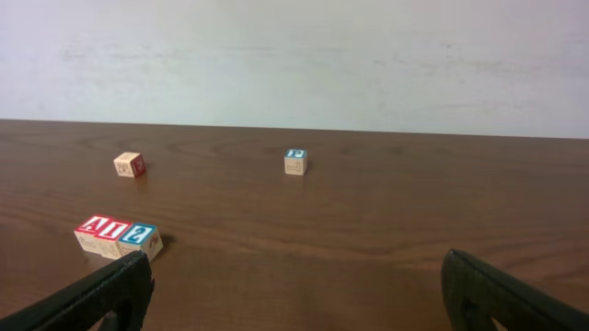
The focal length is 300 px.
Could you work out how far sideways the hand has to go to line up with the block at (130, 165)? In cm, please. Maybe 25.5 cm to the left.
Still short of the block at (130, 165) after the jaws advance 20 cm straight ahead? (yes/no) yes
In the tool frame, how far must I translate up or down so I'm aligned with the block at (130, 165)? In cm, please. Move the gripper 12.3 cm down.
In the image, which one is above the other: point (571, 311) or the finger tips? In the image, the finger tips are above point (571, 311).
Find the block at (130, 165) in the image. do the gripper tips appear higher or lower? In the image, the gripper tips appear lower than the block at (130, 165).
